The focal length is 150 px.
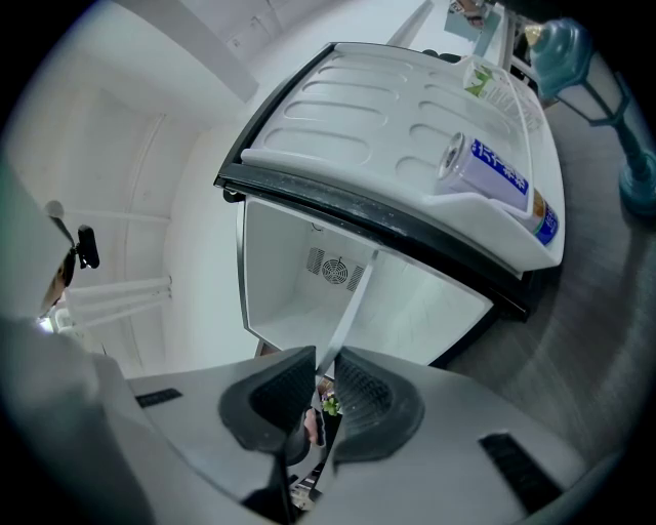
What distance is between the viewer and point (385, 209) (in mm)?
126

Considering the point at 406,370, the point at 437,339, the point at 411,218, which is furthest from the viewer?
the point at 437,339

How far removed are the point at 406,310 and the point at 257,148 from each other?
48.1cm

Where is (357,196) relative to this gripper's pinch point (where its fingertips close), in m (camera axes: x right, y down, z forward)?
(0.031, -0.117, 0.023)

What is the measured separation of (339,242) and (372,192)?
0.291 metres

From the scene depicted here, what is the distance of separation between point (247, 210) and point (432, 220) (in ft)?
0.841

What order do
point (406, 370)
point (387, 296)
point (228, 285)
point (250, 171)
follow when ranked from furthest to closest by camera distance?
point (228, 285) > point (387, 296) > point (250, 171) > point (406, 370)

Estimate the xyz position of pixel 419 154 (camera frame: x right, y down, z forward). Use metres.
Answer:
(0.086, -0.110, 0.117)

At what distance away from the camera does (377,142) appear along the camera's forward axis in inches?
4.97

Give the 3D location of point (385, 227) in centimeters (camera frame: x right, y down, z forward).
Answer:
(4.9, -3.6, 12.8)

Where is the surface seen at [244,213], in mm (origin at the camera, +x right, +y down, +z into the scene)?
(-143, -91, 231)

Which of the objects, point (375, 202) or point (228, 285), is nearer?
point (375, 202)

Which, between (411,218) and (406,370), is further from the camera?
(411,218)

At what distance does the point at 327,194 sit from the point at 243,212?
173 mm

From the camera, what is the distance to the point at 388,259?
1.277ft

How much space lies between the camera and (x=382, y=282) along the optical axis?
422mm

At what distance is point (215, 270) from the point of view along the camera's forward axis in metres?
1.016

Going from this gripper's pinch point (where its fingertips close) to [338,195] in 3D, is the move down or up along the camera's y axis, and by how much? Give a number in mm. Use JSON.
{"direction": "up", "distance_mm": 119}

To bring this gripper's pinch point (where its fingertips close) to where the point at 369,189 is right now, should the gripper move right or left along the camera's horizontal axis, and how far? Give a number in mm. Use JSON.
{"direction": "right", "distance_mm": 43}

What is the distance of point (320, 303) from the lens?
1.796 ft

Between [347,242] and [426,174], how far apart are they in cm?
29.7

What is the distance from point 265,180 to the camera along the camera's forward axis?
0.146 m

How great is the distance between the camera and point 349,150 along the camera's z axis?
133 millimetres

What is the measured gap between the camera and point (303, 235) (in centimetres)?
42.8

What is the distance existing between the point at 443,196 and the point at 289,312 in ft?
1.635

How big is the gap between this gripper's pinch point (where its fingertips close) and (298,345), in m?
0.357
